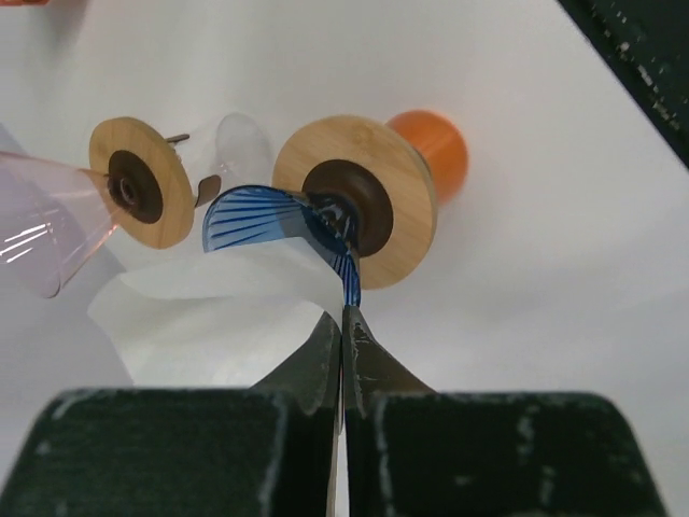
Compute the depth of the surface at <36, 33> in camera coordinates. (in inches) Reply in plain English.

The photo places the surface at <36, 33> at a depth of 22.3 inches.

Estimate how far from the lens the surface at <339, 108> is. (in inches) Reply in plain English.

The surface at <339, 108> sits 15.8 inches from the camera.

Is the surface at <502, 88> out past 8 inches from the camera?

yes

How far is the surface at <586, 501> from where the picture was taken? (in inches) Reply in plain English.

The camera is separated from the surface at <586, 501> by 1.1 inches.

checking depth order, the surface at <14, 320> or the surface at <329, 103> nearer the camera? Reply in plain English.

The surface at <14, 320> and the surface at <329, 103> differ in depth, and the closer of them is the surface at <329, 103>.

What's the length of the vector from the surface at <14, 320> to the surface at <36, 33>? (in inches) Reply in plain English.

Taking depth into account, the surface at <14, 320> and the surface at <36, 33> are 15.7 inches apart.

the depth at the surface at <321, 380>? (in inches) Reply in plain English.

The surface at <321, 380> sits 3.2 inches from the camera.

